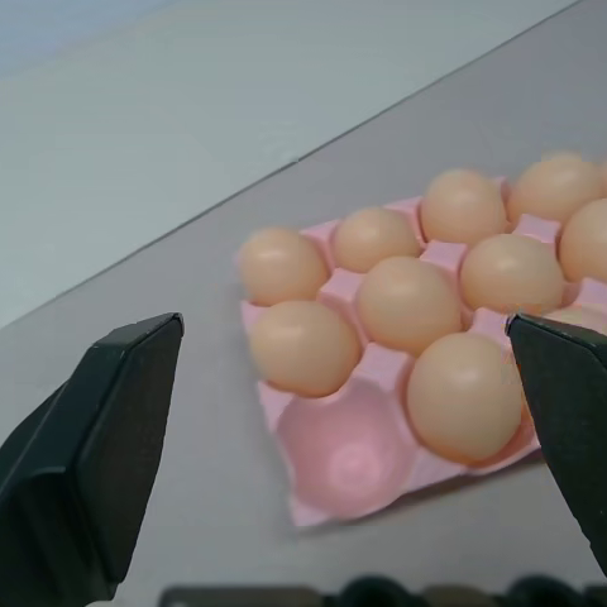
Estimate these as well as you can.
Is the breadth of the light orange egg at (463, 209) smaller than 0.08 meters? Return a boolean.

True

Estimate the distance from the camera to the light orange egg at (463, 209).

Approximately 0.223 meters

